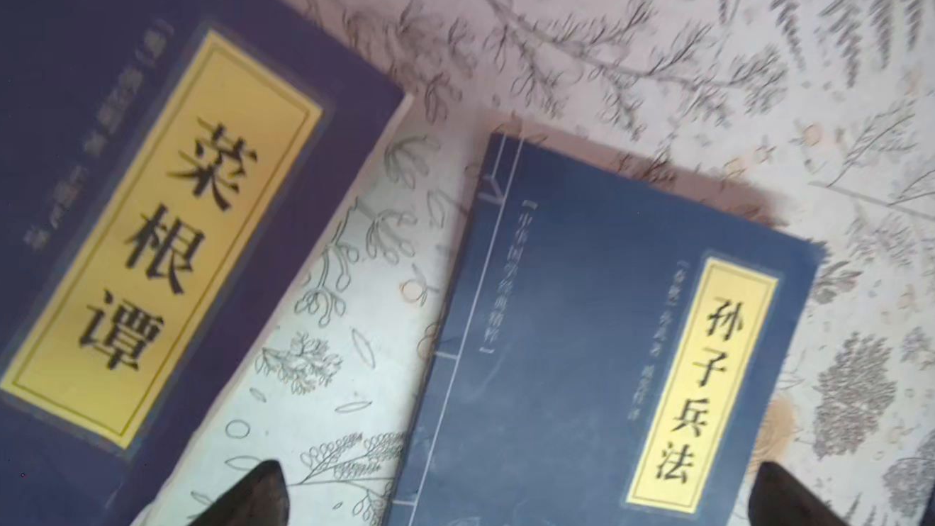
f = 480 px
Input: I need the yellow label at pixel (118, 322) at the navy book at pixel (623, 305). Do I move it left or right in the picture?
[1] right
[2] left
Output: [1]
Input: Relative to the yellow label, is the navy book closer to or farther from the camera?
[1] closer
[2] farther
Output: [2]
